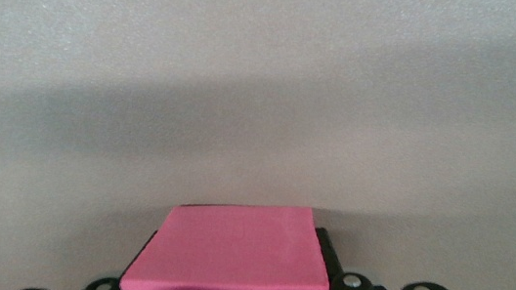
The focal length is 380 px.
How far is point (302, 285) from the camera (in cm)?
10.5
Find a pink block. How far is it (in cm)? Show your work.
Pixel: (225, 271)
Edges: (125, 272), (325, 272)
Span in pixels = 325 - 125 = 200 px
Real span ≈ 5.9 cm
Distance from the camera = focal length * real span / span in pixels = 380 * 5.9 / 200 = 11.2 cm
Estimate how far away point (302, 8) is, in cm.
14.7
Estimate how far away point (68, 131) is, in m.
0.164
